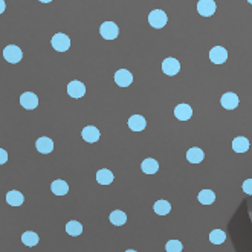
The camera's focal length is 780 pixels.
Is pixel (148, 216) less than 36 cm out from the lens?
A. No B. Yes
B
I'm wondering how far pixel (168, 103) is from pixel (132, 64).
11 mm.
